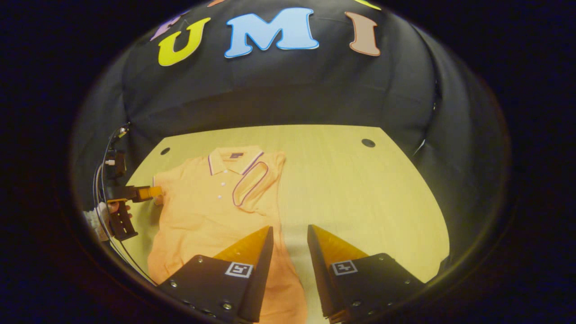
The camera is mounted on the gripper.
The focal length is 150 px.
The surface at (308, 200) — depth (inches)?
11.9
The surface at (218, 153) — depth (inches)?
17.2
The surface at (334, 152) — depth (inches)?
17.2
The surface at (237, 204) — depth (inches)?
10.8
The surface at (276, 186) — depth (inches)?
13.0
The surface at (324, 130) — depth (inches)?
22.2
